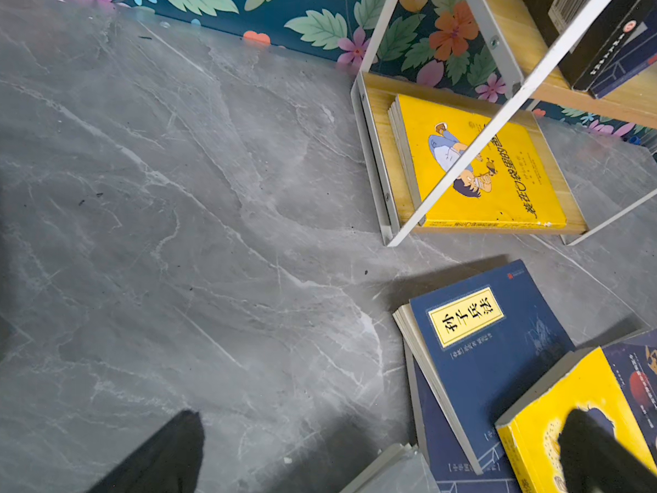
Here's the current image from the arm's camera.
[request] the camera and the spot at (338, 247) more than 80 cm apart? Yes or no?
[reply] no
[request] Does the camera see the spot at (458, 471) from a shorter distance than the spot at (604, 386)? Yes or no?
[reply] yes
[request] How far does the spot at (458, 471) sit from the spot at (338, 247), in centimeters? Reply in plain English.
[reply] Just about 19.7 cm.
[request] Check: the spot at (368, 381) nearer than 44 cm to camera? Yes or no?
[reply] yes
[request] Tell me: the spot at (610, 257) or the spot at (314, 305), which is nearer the camera? Reply in plain English.
[reply] The spot at (314, 305), it seems.
[request] How far apart are the spot at (604, 386) and the spot at (610, 257) in real space, point to point, in centimeters? Reply in plain English.
[reply] approx 25.5 cm
[request] distance camera the spot at (494, 481)
(Unit: centimeters) Reply in plain English.
[reply] Roughly 27.7 cm.
